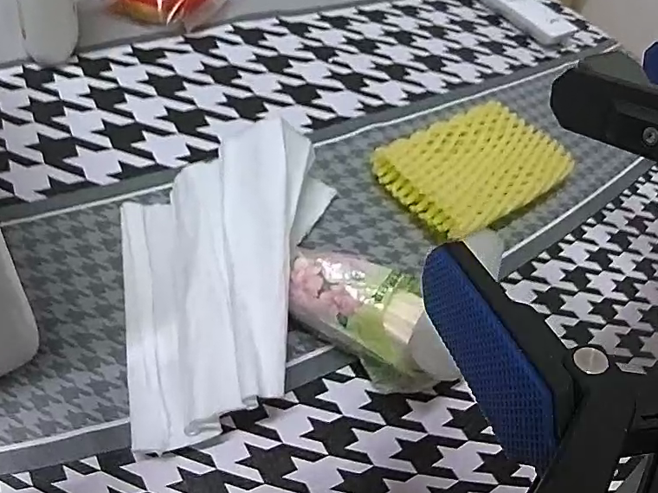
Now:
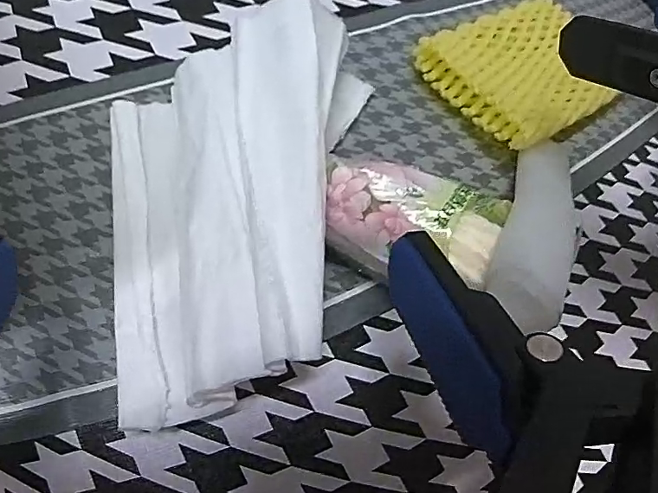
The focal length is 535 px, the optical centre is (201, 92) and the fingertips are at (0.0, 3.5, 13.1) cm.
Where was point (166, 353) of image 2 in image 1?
[168, 396]
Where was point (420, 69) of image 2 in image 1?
[376, 174]
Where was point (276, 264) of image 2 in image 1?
[250, 328]
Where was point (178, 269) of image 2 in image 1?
[176, 331]
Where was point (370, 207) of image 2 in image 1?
[323, 287]
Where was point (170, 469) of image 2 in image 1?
[170, 485]
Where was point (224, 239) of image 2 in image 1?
[212, 310]
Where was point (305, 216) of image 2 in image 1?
[272, 294]
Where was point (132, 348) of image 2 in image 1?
[141, 393]
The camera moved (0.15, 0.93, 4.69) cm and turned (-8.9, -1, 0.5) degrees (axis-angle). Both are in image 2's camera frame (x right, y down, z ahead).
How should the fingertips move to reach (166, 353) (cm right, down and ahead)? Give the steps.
In image 1: (168, 396)
Lens distortion: too large to triangulate
Estimated depth ~ 12.6 cm
Right of the camera ~ -0.9 cm
Down from the camera ~ 6.7 cm
Offset = (right, down, depth) - fingertips = (-0.9, 6.7, 12.6) - (0.0, 3.5, 13.1) = (-0.9, 3.2, -0.5) cm
Between the fingers? no
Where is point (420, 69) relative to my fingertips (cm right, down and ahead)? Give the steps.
In image 1: (376, 174)
Lens distortion: too large to triangulate
Estimated depth ~ 20.2 cm
Right of the camera ~ 8.8 cm
Down from the camera ~ -0.9 cm
Offset = (right, down, depth) - fingertips = (8.8, -0.9, 20.2) - (0.0, 3.5, 13.1) = (8.8, -4.4, 7.1) cm
Between the fingers? no
